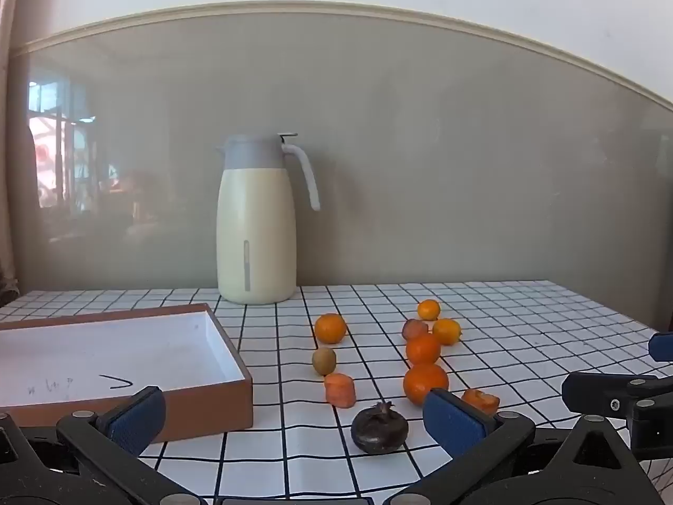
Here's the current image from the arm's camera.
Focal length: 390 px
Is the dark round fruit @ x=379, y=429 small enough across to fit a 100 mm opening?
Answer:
Yes.
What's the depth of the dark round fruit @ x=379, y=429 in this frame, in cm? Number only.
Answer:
27.4
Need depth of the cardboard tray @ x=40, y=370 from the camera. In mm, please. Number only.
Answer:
376
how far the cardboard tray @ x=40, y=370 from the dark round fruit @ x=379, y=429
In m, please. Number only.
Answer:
0.367
